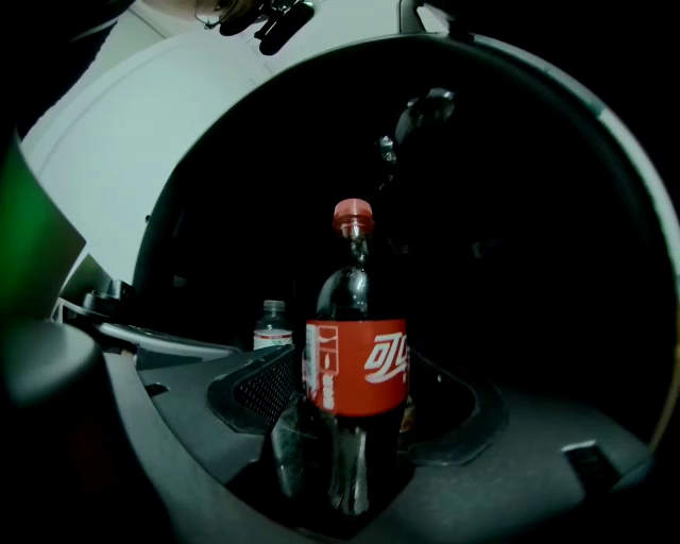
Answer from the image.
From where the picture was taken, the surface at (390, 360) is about 64 mm away.
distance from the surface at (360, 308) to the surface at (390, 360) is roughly 28 mm
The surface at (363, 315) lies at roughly 67 mm from the camera.
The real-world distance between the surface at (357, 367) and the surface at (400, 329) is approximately 26 mm.
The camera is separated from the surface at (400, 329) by 70 mm.
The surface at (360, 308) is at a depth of 67 mm.
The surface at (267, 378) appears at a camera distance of 56 mm.
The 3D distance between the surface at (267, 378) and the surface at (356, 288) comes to 55 mm.
